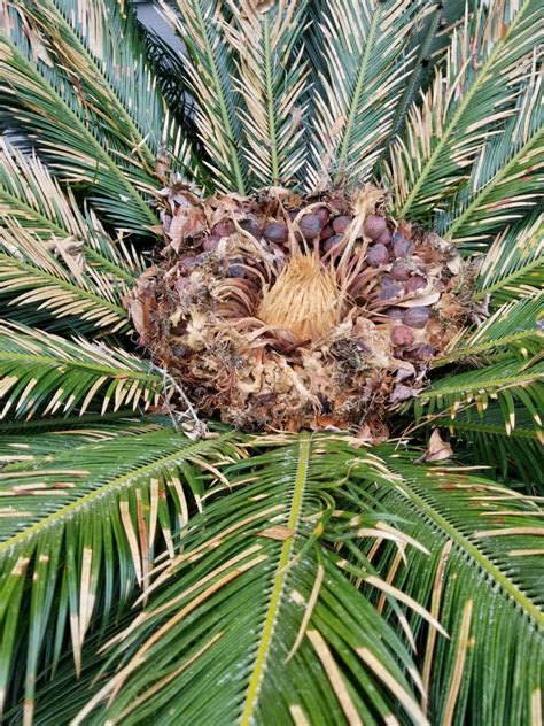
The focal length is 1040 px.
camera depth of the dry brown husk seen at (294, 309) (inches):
49
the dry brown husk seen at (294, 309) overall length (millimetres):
400
